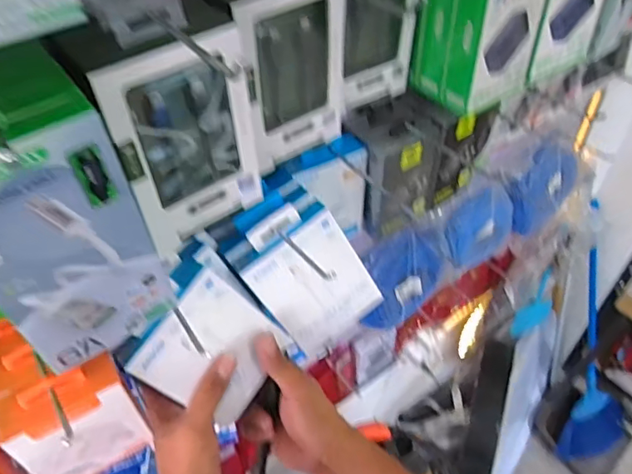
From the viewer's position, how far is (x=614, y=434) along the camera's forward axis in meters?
1.757

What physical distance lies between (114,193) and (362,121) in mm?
355

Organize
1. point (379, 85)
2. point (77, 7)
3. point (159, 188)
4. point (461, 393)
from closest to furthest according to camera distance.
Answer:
point (77, 7) < point (159, 188) < point (379, 85) < point (461, 393)

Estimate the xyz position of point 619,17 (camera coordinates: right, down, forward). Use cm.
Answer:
(34.3, -24.9, 57.6)

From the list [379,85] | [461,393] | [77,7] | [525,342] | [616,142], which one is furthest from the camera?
[525,342]

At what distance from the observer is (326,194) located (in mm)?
585

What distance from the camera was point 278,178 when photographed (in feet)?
1.721

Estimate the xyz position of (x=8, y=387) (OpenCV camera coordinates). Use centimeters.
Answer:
(-21.9, 10.8, 39.2)

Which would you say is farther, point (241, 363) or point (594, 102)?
point (594, 102)

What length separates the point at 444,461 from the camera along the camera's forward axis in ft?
3.155

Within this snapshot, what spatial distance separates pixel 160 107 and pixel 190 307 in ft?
0.554

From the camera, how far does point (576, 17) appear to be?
540 mm

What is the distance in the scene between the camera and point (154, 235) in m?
0.407

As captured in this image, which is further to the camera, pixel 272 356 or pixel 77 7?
pixel 272 356

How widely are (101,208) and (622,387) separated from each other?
190.5 centimetres

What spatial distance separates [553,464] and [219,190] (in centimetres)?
172.3

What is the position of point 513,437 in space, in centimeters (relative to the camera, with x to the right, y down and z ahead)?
(65.1, 66.0, 172.9)

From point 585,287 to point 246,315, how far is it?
4.552ft

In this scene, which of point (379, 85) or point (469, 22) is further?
point (379, 85)

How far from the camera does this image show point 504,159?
818 mm

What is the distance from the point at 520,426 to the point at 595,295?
510 millimetres

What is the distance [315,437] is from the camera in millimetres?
495

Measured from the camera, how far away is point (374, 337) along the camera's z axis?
0.949m
